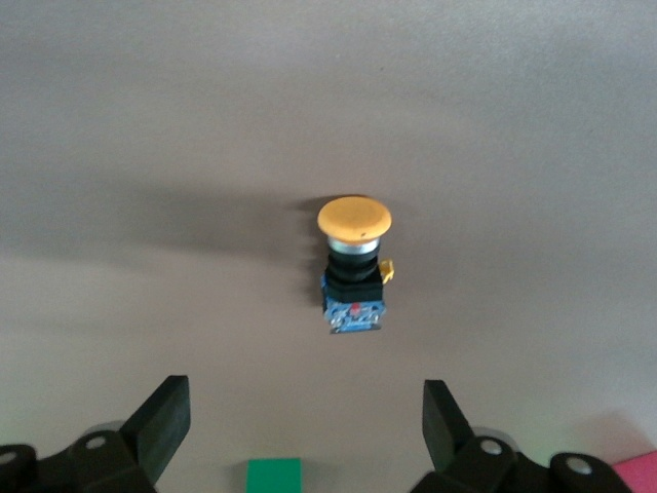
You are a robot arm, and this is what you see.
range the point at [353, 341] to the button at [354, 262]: 96 millimeters.
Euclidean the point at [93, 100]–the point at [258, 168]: 83 millimeters.
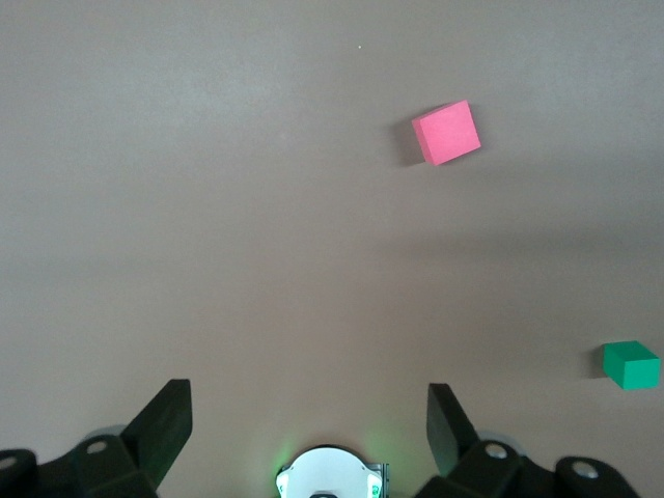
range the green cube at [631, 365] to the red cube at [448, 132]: 439 millimeters.
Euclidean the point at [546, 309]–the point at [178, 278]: 564 millimeters.
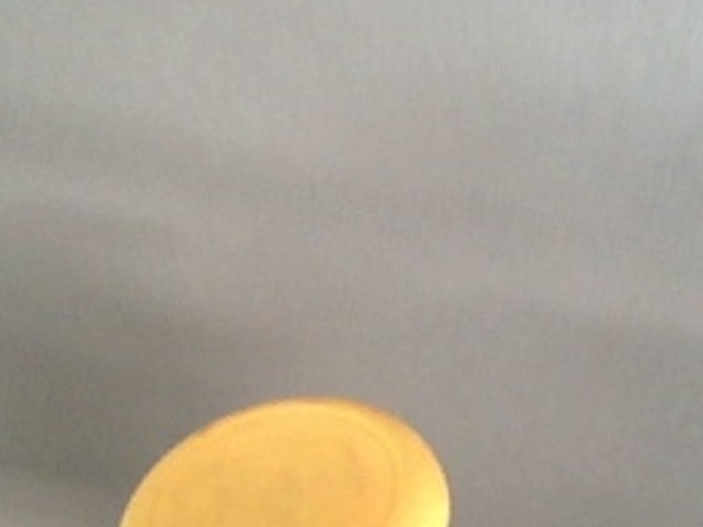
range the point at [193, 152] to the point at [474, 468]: 104 millimeters.
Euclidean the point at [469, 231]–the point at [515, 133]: 25 millimeters.
